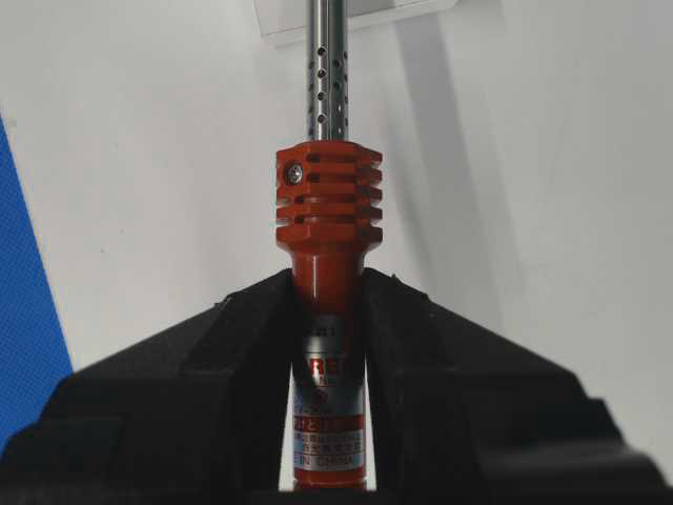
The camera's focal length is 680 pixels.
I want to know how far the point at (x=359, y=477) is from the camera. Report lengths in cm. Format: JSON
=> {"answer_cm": 14.2}
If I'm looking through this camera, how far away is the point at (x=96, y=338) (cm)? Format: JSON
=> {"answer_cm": 21.9}
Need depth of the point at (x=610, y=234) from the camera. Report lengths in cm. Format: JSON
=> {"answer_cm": 20.2}
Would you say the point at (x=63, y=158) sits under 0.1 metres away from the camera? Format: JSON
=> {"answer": false}
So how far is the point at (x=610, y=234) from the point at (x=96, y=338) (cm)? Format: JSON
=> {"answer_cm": 16.2}
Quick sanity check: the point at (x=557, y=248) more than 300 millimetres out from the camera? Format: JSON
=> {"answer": false}
